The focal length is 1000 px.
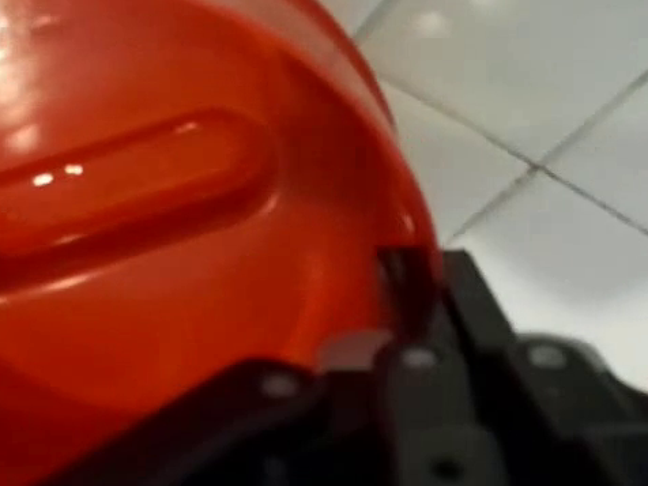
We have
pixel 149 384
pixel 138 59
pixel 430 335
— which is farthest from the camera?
pixel 149 384

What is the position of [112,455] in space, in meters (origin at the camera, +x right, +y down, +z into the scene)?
(-0.023, 0.023, 0.106)

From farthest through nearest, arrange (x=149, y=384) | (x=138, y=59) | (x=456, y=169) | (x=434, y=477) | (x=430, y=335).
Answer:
(x=456, y=169), (x=149, y=384), (x=138, y=59), (x=430, y=335), (x=434, y=477)

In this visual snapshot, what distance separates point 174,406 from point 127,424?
102 mm

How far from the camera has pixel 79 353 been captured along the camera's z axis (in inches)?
8.21

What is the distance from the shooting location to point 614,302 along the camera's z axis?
0.869 ft

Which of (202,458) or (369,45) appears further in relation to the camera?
(369,45)

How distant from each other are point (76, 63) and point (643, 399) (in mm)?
117

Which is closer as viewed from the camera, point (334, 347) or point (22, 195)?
point (334, 347)

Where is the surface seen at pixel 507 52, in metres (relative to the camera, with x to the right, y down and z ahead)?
(0.039, -0.041, 0.215)

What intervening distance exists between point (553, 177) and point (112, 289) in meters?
0.106

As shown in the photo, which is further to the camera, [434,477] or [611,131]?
[611,131]

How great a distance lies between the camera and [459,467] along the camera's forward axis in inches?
3.93

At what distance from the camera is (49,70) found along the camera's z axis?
0.611ft

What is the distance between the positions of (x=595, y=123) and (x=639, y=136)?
1.0 cm

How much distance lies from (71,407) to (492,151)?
0.112 m

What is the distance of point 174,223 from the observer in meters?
0.205

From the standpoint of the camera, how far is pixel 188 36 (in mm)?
185

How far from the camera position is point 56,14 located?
0.590ft

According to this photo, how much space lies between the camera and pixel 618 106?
8.70 inches

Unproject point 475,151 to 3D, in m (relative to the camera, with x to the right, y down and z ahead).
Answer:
(0.035, -0.022, 0.237)

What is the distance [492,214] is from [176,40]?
10.0cm

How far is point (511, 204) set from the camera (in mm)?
247
